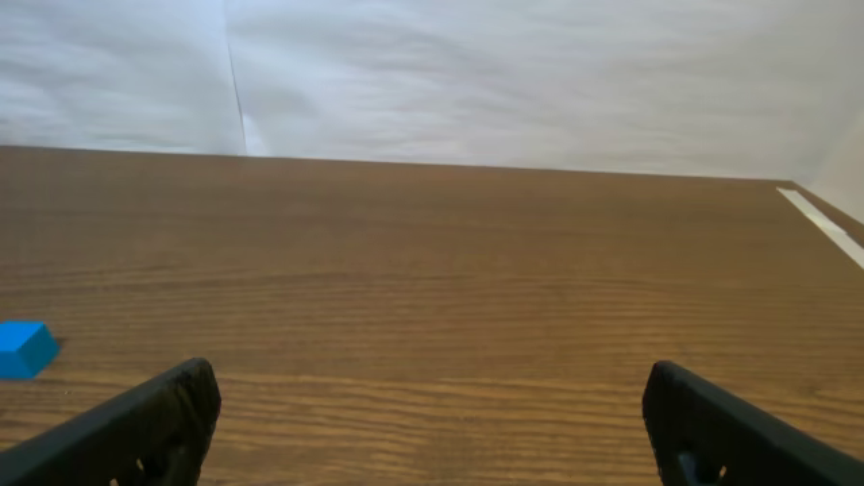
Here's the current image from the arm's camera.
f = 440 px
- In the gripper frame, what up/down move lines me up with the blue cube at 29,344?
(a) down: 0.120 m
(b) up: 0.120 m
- a
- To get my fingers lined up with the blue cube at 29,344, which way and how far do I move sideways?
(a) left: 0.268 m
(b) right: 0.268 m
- a
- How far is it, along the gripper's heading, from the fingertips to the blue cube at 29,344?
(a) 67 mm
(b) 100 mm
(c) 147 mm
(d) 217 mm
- c
